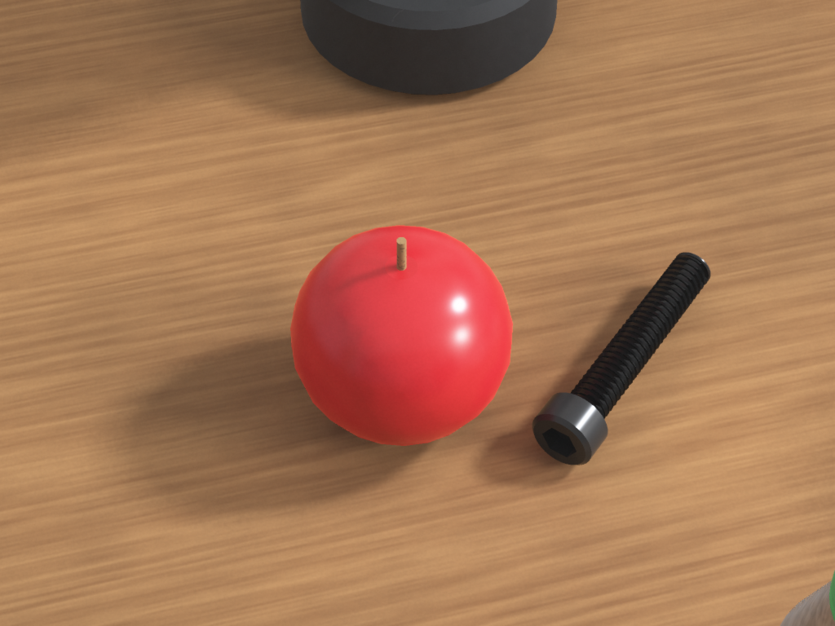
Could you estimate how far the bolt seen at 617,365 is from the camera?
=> Roughly 561 millimetres.
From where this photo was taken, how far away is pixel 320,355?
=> Depth: 529 millimetres.
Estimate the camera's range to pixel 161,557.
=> 536 millimetres.
